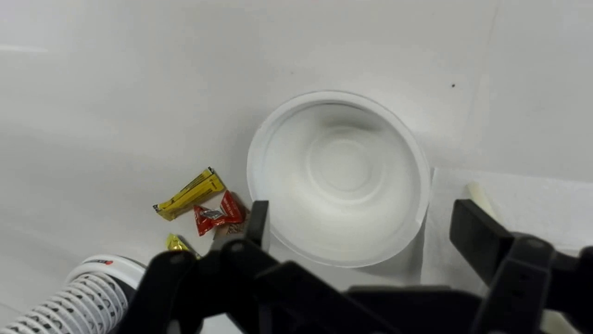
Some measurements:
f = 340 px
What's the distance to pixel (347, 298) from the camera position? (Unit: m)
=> 0.083 m
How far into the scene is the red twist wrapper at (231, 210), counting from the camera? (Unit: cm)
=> 38.4 cm
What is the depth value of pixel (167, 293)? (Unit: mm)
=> 91 mm
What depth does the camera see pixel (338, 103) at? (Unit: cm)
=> 27.2 cm
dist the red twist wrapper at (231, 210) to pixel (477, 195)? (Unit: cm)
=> 24.8 cm
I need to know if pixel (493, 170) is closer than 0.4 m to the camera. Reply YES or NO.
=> YES
